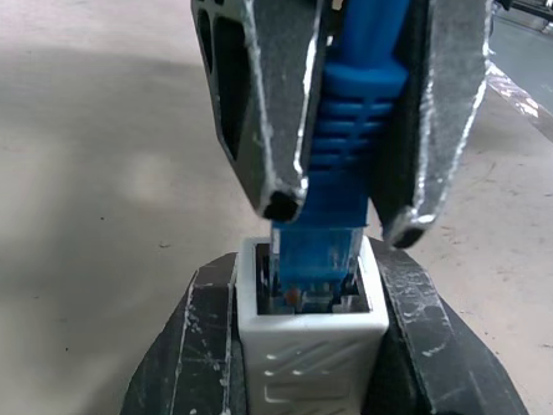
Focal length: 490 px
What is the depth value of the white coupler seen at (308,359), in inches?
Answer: ~2.8 inches
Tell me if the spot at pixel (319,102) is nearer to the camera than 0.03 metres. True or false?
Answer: false
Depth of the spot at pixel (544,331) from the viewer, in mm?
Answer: ~123 millimetres
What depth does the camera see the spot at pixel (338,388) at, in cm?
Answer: ~7.5 centimetres
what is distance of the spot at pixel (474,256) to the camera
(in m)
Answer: ~0.140 metres
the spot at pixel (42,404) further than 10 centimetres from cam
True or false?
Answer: false
